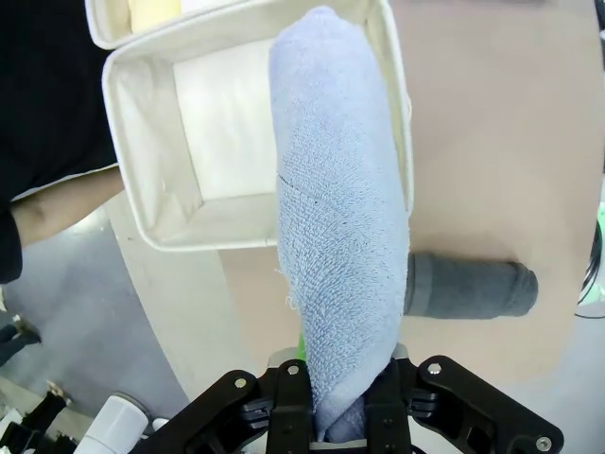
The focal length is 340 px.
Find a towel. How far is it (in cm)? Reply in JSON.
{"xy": [343, 245], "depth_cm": 11.5}
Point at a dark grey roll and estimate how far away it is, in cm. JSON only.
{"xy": [446, 288], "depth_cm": 39.8}
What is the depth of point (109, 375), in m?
2.289
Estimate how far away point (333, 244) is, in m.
0.116
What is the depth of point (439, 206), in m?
0.423
